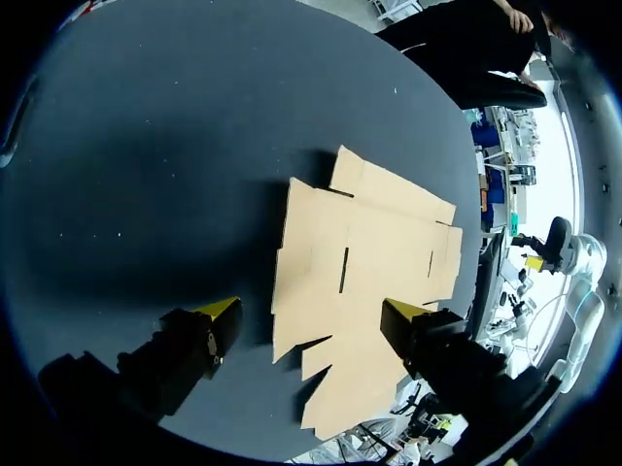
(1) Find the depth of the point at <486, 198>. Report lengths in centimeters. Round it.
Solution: 289 centimeters
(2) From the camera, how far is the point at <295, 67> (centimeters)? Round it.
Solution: 15 centimeters
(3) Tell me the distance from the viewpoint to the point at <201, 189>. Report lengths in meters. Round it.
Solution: 0.12 meters
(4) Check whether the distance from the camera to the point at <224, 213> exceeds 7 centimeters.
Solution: yes
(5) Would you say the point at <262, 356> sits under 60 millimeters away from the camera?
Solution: no
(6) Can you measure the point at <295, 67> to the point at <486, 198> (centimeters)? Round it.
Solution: 438 centimeters
